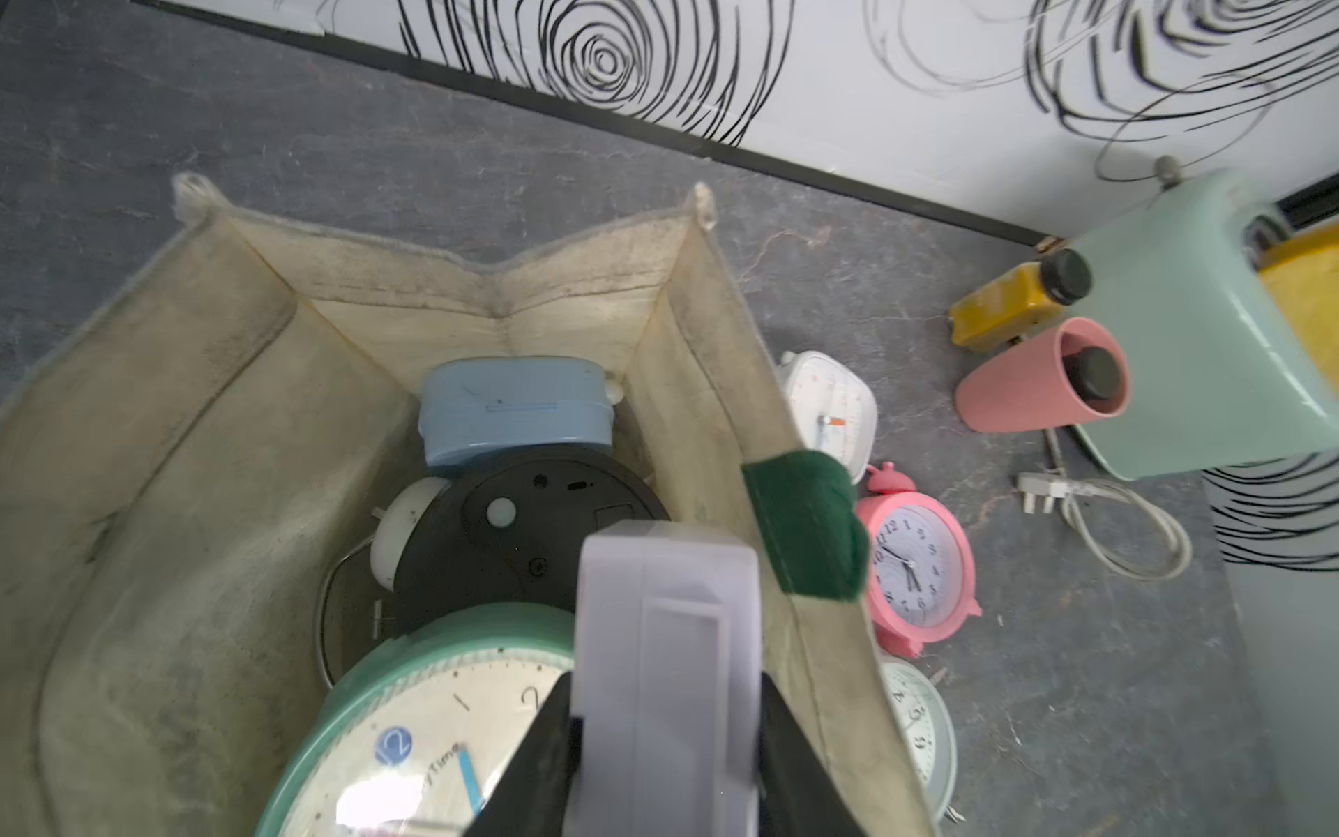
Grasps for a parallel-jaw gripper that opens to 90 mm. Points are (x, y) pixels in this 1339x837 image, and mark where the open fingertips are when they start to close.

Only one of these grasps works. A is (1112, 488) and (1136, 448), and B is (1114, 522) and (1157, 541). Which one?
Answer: B

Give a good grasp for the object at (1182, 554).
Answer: [[1107, 526], [1134, 484]]

